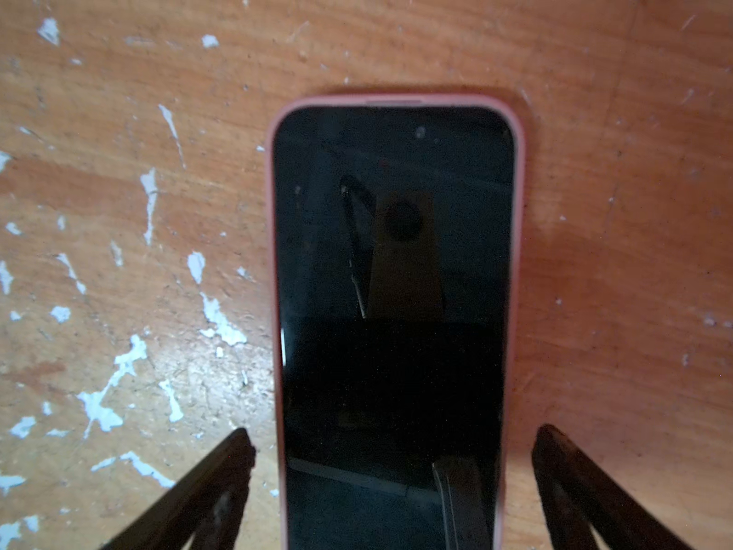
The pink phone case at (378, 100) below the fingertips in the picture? No
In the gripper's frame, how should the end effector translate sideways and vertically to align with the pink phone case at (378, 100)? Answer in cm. Left 0.3 centimetres / up 8.7 centimetres
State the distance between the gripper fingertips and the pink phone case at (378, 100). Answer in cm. Roughly 9.5 centimetres
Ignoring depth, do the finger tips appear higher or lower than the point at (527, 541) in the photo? Higher
